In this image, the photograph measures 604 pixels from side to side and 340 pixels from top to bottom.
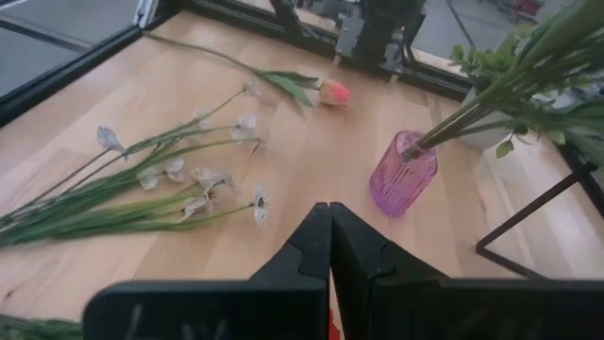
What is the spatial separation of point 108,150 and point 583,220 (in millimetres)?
582

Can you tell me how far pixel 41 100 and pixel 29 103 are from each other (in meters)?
0.013

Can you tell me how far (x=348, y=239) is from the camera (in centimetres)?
7.7

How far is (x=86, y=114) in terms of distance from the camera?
0.328m

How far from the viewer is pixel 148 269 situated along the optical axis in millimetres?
233

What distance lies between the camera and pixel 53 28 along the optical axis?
181.7 centimetres

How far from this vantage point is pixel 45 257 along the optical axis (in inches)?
8.74

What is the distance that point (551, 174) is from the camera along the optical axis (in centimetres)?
46.7

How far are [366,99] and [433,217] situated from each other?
22.2cm

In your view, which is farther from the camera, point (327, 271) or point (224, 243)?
point (224, 243)

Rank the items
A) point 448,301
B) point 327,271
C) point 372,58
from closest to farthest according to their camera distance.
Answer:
point 448,301, point 327,271, point 372,58

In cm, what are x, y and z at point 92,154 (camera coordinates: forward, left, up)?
(29.4, 20.2, 1.3)

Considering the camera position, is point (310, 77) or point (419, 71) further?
point (419, 71)

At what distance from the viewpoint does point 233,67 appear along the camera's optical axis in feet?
1.511

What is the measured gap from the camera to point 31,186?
25.7cm

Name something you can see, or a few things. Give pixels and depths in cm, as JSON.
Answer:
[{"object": "pink vase", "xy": [402, 175], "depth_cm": 28.7}, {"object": "single tulip", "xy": [332, 92], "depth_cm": 43.1}]

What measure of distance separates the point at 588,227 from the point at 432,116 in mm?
251

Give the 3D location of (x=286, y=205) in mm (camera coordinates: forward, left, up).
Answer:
(308, 15, -37)
